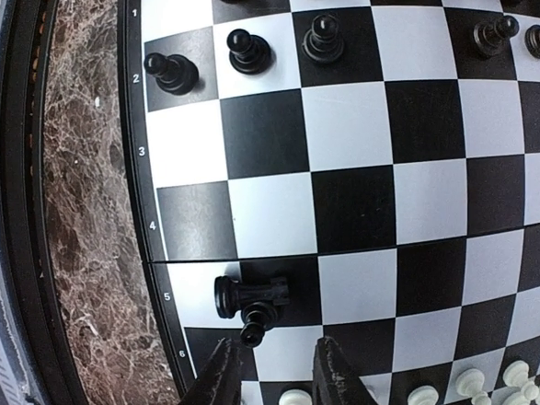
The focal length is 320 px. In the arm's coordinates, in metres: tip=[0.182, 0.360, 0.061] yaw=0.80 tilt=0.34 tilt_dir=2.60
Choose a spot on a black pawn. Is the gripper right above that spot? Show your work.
Black pawn: at (322, 41)
Where the gripper would land: (282, 312)
Error right in the picture ≈ 0.015 m
Error up in the picture ≈ 0.101 m
Picture right, in the arm's axes = (cos(yaw), sin(yaw)) = (cos(0.80), sin(0.80)) = (0.697, 0.717)
Picture up, in the arm's axes = (-sin(yaw), cos(yaw)) = (-0.717, 0.697)
Move = error right × picture right + error up × picture up = 0.015 × (0.697, 0.717) + 0.101 × (-0.717, 0.697) = (-0.062, 0.081) m
Target = tip + move = (0.182, 0.360) + (-0.062, 0.081) = (0.120, 0.441) m
Distance to move = √((-0.062)² + 0.081²) = 0.102 m
Lined up (within 0.02 m)? 0.102 ≥ 0.02, so no
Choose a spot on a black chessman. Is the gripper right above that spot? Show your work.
Black chessman: at (175, 72)
Where the gripper would land: (282, 312)
Error right in the picture ≈ -0.039 m
Error up in the picture ≈ 0.095 m
Picture right, in the arm's axes = (cos(yaw), sin(yaw)) = (cos(0.80), sin(0.80)) = (0.697, 0.717)
Picture up, in the arm's axes = (-sin(yaw), cos(yaw)) = (-0.717, 0.697)
Move = error right × picture right + error up × picture up = -0.039 × (0.697, 0.717) + 0.095 × (-0.717, 0.697) = (-0.095, 0.038) m
Target = tip + move = (0.182, 0.360) + (-0.095, 0.038) = (0.087, 0.398) m
Distance to move = √((-0.095)² + 0.038²) = 0.102 m
Lined up (within 0.02 m)? 0.102 ≥ 0.02, so no
